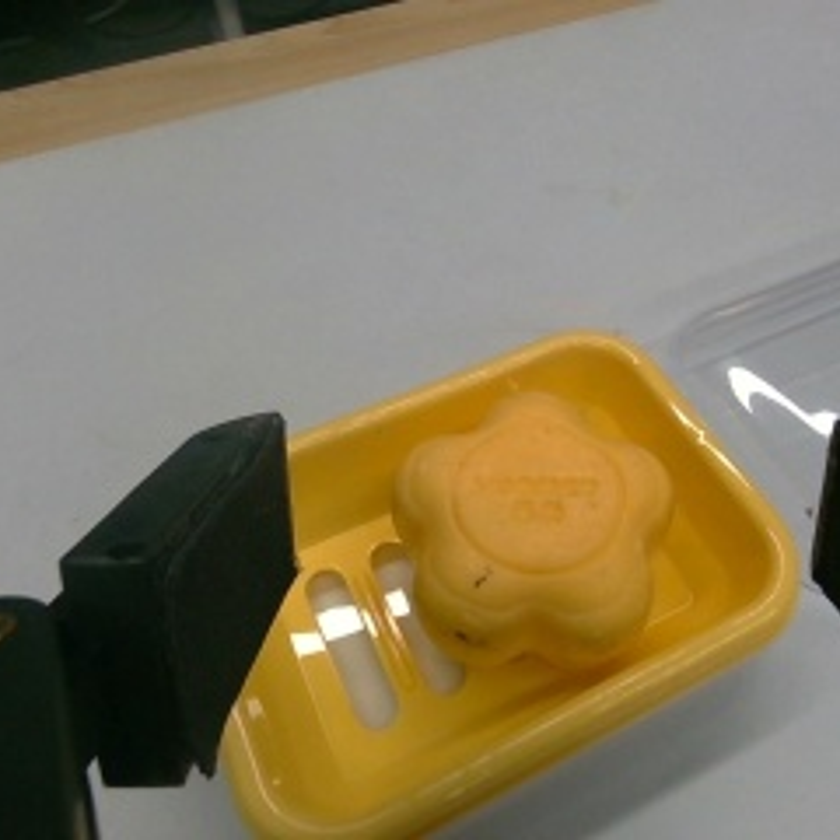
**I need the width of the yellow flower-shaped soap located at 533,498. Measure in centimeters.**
I'd estimate 5.8 centimeters.

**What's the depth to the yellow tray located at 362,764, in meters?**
Somewhere near 0.169 meters.

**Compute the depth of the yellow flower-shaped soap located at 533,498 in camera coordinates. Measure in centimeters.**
It's about 16.4 centimeters away.

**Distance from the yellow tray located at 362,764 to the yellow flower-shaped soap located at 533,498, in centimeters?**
Just about 7.1 centimeters.

